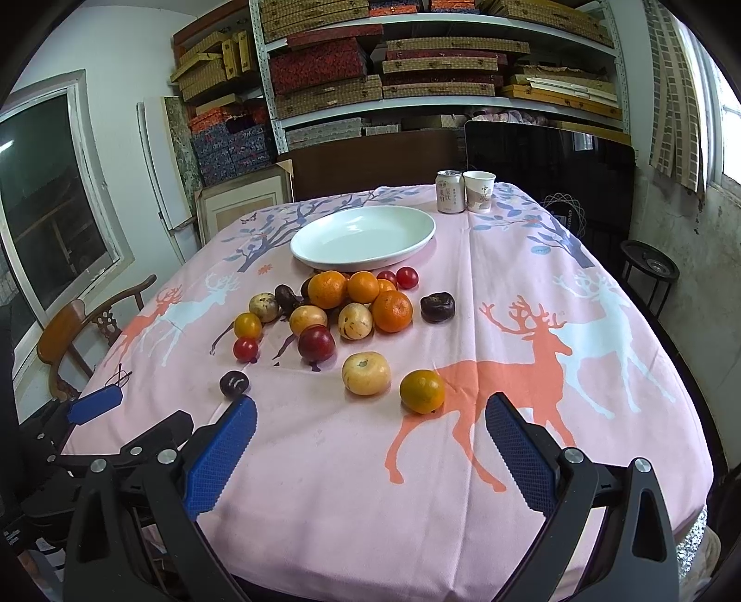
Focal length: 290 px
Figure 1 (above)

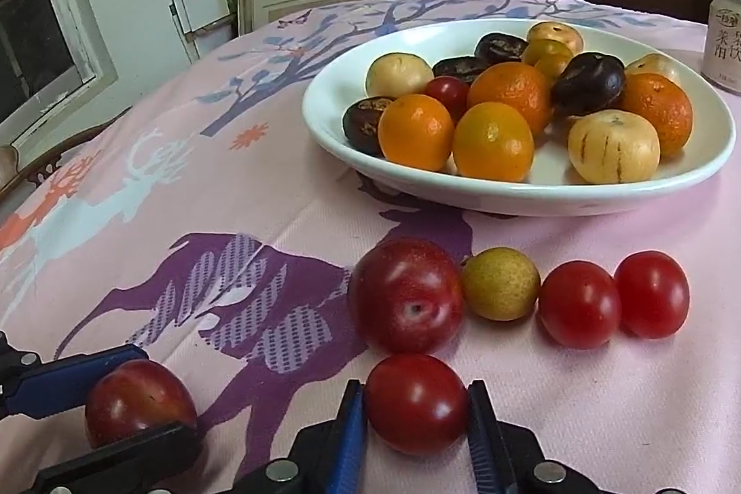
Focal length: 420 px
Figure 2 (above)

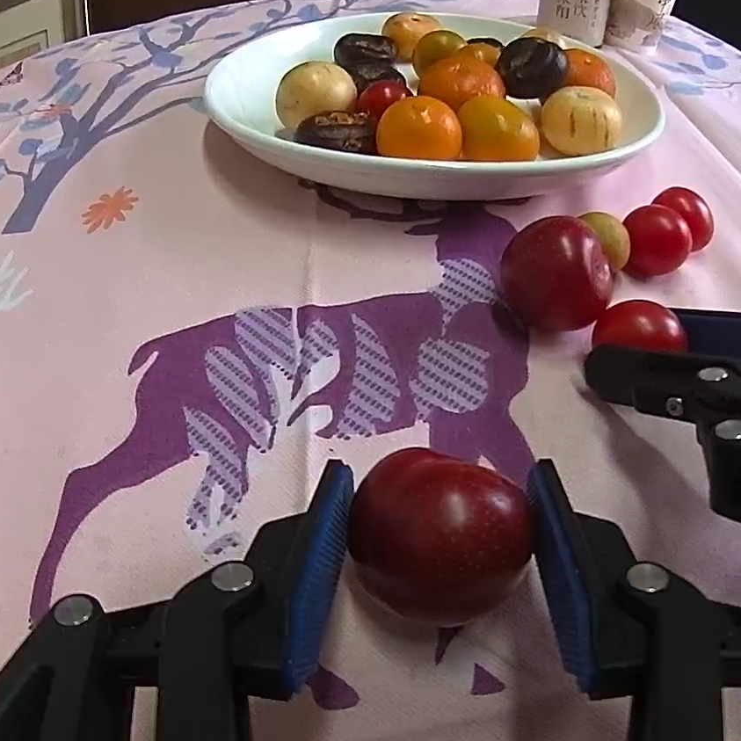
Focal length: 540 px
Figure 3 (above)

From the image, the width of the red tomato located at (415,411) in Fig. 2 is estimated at 3 cm.
